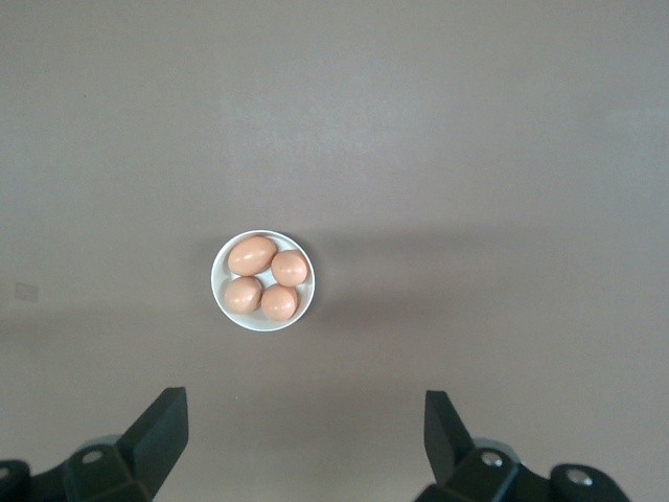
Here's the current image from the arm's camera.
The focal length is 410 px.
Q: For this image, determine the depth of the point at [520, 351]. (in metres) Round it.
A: Close to 0.52 metres.
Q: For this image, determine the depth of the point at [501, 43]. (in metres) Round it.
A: Close to 0.46 metres.
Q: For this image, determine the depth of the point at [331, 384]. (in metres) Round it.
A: Close to 0.53 metres.
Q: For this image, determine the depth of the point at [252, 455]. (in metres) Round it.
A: Close to 0.55 metres.
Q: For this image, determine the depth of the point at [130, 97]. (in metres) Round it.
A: Close to 0.47 metres.
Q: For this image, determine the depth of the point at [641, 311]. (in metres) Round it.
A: Close to 0.51 metres.
